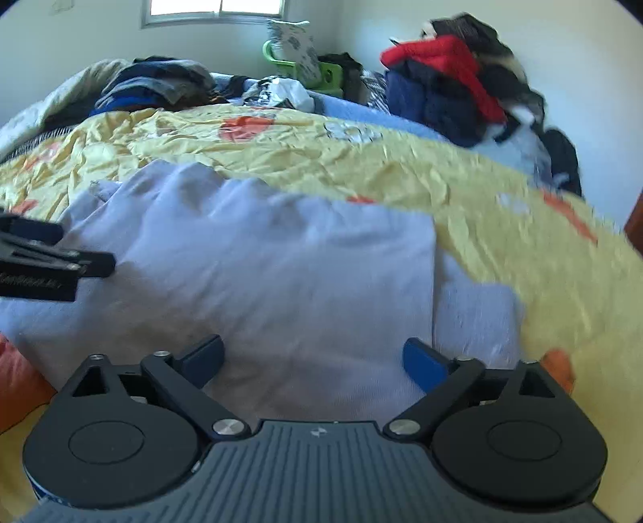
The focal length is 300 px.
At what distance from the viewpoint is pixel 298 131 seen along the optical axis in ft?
1.494

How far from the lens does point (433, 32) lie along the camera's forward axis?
1.141 metres

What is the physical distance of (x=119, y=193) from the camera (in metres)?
0.238

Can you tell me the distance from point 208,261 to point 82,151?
0.381 meters

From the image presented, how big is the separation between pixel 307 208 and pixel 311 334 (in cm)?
13.5

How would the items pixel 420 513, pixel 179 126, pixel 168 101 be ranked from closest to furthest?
pixel 420 513
pixel 179 126
pixel 168 101

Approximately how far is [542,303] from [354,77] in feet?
7.870

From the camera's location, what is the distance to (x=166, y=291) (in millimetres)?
174

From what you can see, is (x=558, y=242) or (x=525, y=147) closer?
(x=558, y=242)

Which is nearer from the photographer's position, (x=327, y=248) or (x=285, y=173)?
(x=327, y=248)

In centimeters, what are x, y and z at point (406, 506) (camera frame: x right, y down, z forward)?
(1.4, 3.7, 3.5)

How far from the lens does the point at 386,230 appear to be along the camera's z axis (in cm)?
24.6

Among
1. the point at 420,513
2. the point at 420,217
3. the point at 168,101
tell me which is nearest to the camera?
the point at 420,513

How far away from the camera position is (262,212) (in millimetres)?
251

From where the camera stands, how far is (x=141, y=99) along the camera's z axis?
19.28 inches

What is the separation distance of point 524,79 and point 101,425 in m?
2.032

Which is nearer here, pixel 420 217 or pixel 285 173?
pixel 420 217

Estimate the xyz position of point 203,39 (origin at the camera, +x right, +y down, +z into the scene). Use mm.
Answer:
(-774, -1570, 1489)

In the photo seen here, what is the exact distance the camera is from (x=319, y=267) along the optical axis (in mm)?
208

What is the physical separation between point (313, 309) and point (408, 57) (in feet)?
4.948

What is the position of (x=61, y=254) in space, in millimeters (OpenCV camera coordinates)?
(-146, -8, 125)

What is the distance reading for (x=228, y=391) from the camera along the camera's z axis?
134 millimetres

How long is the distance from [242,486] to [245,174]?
0.312 metres
